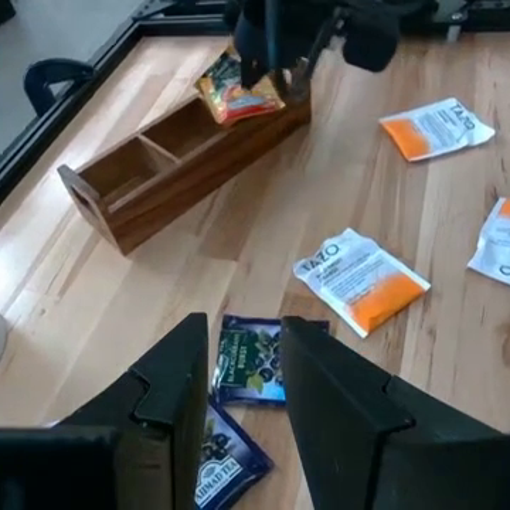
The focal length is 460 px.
gripper to the wooden tray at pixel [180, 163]: go left or go right?
Answer: Left.
How far forward must the end effector still travel before its fingertips come level with the wooden tray? A rough figure will do. Say it as you would aloud.
Answer: Thirty centimetres.
